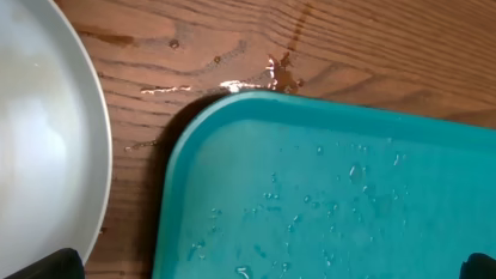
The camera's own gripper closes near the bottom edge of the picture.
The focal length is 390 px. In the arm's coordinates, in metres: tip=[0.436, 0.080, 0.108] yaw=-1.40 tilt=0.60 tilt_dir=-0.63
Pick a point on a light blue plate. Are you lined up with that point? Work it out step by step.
Light blue plate: pixel (335, 201)
Spot straight below the gripper: (173, 190)
Error right in the picture ≈ 0.103 m
Error up in the picture ≈ -0.017 m
Picture right, in the arm's axes = (cos(yaw), sin(yaw)) = (cos(-1.40), sin(-1.40)) = (0.170, -0.985)
Picture up, in the arm's axes = (-sin(yaw), cos(yaw)) = (0.985, 0.170)
Move = error right × picture right + error up × picture up = 0.103 × (0.170, -0.985) + (-0.017) × (0.985, 0.170) = (0.001, -0.104) m
Target = tip + move = (0.436, 0.080) + (0.001, -0.104) = (0.437, -0.024) m
Length of the move = √(0.001² + (-0.104)²) = 0.104 m
Lined up (within 0.02 m)? 0.104 ≥ 0.02, so no
